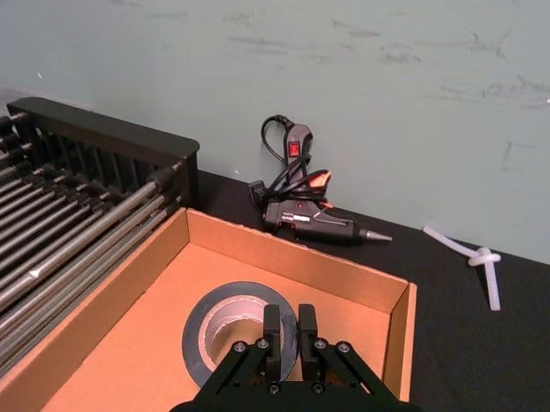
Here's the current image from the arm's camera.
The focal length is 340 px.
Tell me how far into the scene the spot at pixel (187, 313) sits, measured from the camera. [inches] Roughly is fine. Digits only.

10

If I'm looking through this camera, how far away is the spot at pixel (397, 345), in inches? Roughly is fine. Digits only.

9

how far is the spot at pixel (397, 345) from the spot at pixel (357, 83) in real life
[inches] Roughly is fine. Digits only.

8

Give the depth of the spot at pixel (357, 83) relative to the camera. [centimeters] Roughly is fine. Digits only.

30

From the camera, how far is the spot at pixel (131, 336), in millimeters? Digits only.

241

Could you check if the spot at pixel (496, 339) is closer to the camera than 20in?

Yes

